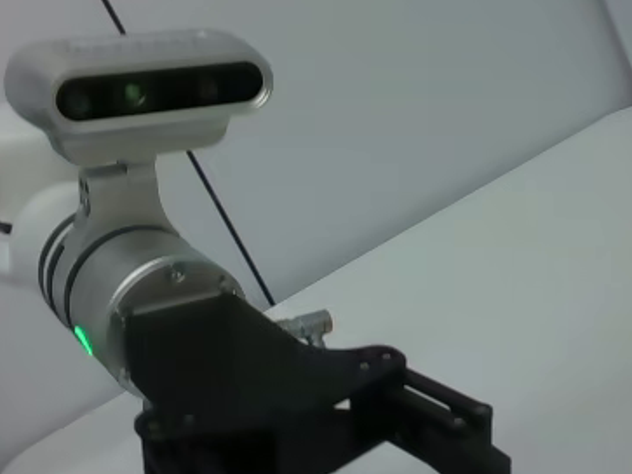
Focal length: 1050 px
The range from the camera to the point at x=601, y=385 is 21 in.
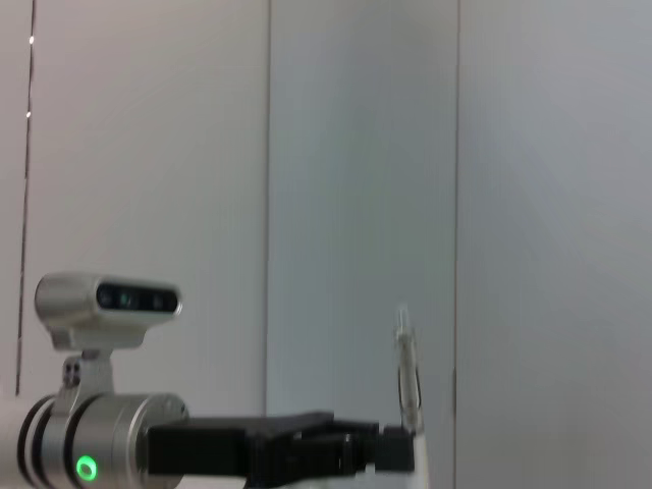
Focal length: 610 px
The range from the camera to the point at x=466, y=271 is 27 in.
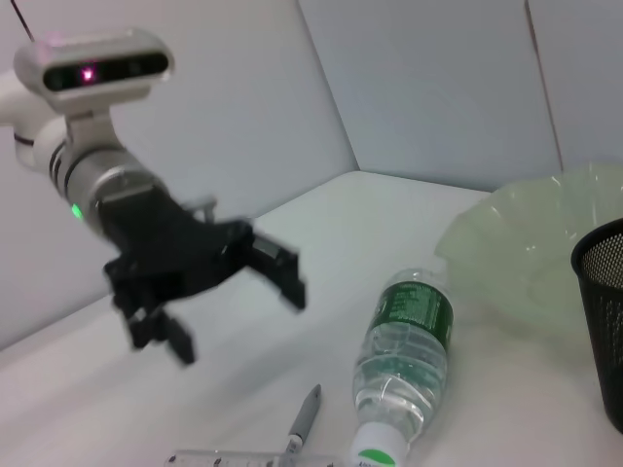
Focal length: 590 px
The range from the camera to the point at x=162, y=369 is 23 in.
